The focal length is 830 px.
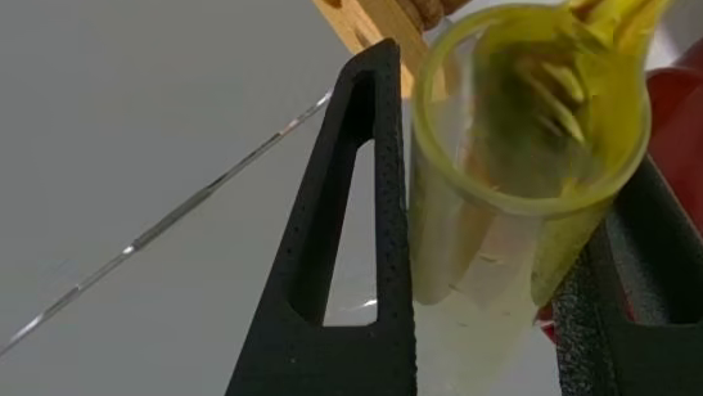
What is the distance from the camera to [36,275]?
0.408 m

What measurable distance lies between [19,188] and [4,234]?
0.023 metres

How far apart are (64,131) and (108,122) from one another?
20 mm

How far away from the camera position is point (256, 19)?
1.366ft

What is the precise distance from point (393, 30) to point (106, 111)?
23.9 centimetres

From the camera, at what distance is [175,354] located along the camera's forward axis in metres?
0.426

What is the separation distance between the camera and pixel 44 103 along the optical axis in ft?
1.312

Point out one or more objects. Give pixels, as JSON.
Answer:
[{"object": "tube", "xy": [528, 156]}]

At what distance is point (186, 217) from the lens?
1.379 ft

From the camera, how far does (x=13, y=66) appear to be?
1.297 feet

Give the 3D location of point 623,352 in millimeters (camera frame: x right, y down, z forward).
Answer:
(26, 14, 79)

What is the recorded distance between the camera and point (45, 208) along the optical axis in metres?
0.406

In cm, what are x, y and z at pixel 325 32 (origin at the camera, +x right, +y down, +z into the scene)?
(-1.3, -8.6, 42.4)

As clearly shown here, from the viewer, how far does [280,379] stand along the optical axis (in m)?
0.078
